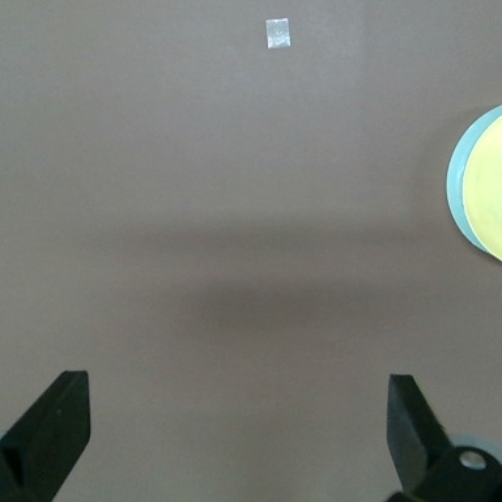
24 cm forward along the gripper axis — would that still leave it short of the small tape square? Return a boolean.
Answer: true
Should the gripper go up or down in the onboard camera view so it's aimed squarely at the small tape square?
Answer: up
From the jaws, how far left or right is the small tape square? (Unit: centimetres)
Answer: 1.6 to the right
